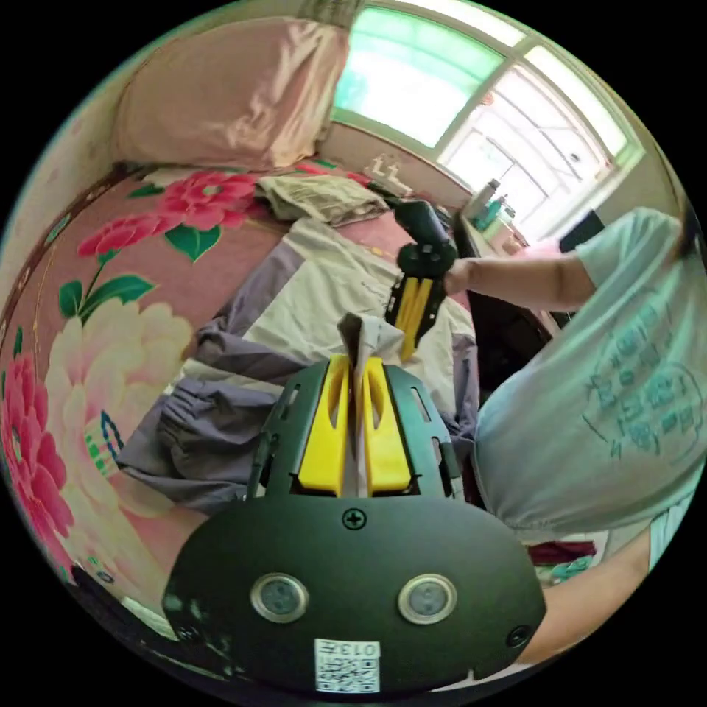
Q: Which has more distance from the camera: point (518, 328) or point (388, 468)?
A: The farther one is point (518, 328).
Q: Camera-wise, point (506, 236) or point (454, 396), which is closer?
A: Point (454, 396) is in front.
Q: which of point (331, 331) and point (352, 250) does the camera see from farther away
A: Farther: point (352, 250)
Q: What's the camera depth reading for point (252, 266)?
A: 438 millimeters from the camera.
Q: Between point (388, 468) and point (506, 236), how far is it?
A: Best guess: 1529 millimeters.
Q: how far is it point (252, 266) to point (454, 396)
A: Just about 590 millimeters.
